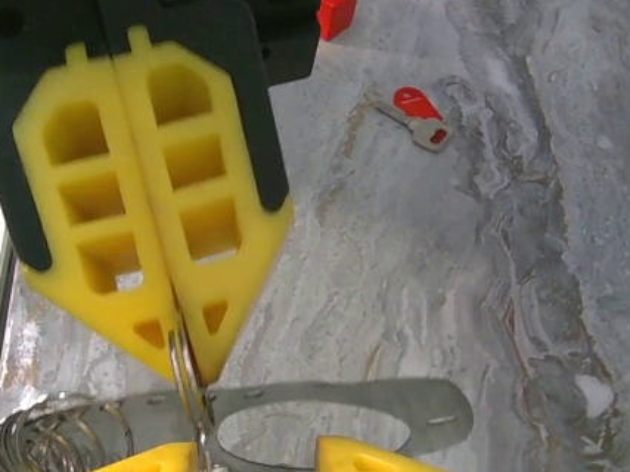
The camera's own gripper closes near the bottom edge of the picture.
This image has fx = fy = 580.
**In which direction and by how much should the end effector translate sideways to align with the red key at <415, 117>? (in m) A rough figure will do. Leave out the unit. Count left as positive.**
-0.11

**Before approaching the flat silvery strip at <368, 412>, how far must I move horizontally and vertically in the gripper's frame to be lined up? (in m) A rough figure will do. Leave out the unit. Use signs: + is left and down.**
[-0.05, 0.11]

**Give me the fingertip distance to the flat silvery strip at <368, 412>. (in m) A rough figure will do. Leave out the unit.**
0.19

